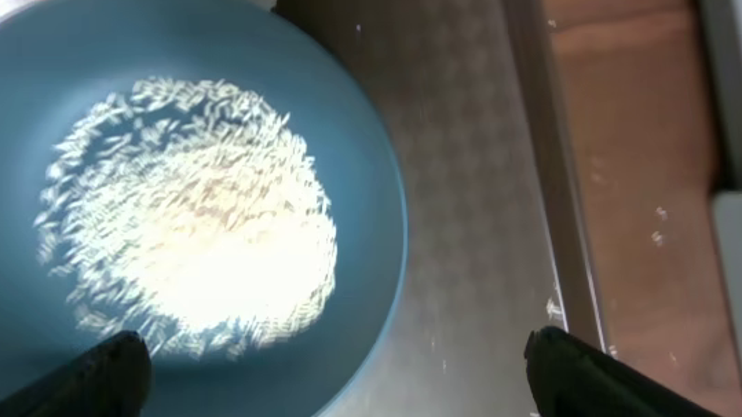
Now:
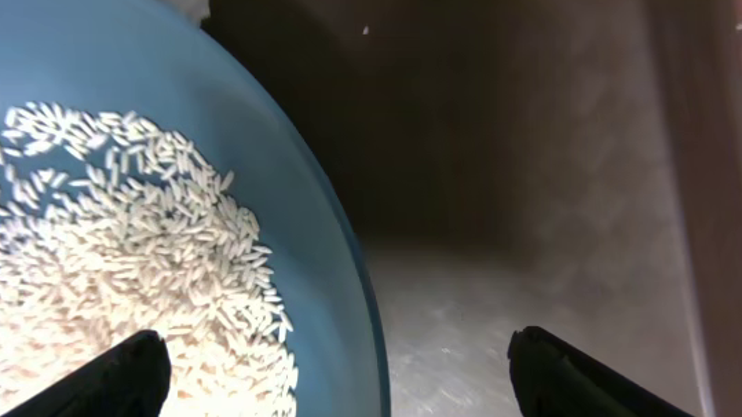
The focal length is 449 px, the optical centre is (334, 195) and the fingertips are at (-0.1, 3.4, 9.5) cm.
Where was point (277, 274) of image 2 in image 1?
[319, 170]
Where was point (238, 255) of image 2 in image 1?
[295, 163]
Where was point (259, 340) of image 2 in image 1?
[311, 212]
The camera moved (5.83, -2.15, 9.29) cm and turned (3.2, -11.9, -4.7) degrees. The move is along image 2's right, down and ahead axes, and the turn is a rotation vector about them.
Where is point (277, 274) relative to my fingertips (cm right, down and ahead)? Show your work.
Match in image 1: (319, 170)
Lens distortion: small
Corrected for the turn = (319, 170) rotated by (-3.2, 11.9, 4.7) degrees = (414, 198)
Shift in x = 414 - 277 = 137 px
Pixels from centre = 414 - 334 = 80 px
Depth = (focal length * move right - pixels from centre * move ahead) / shift = (449 * 5.83 - 80 * 9.29) / 137 = (2617.67 - 743.2) / 137 = 1874.47 / 137 = 13.7 cm
Right of the camera = (x - centre x) * depth / focal length = (277 - 334) * 13.7 / 449 = -1.7 cm
Down from the camera = (y - centre y) * depth / focal length = (274 - 195) * 13.7 / 449 = 2.4 cm
From the fingertips = (right, down, depth) - fingertips = (-1.7, 2.4, 13.7) - (-0.1, 3.4, 9.5) = (-1.6, -1.0, 4.2) cm
Between the fingers? no
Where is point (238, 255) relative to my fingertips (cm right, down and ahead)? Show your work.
Match in image 1: (295, 163)
Lens distortion: small
Corrected for the turn = (295, 163) rotated by (-3.2, 11.9, 4.7) degrees = (390, 189)
Shift in x = 390 - 238 = 152 px
Pixels from centre = 390 - 334 = 56 px
Depth = (focal length * move right - pixels from centre * move ahead) / shift = (449 * 5.83 - 56 * 9.29) / 152 = (2617.67 - 520.24) / 152 = 2097.43 / 152 = 13.8 cm
Right of the camera = (x - centre x) * depth / focal length = (238 - 334) * 13.8 / 449 = -3.0 cm
Down from the camera = (y - centre y) * depth / focal length = (255 - 195) * 13.8 / 449 = 1.8 cm
From the fingertips = (right, down, depth) - fingertips = (-3.0, 1.8, 13.8) - (-0.1, 3.4, 9.5) = (-2.9, -1.6, 4.3) cm
Between the fingers? no
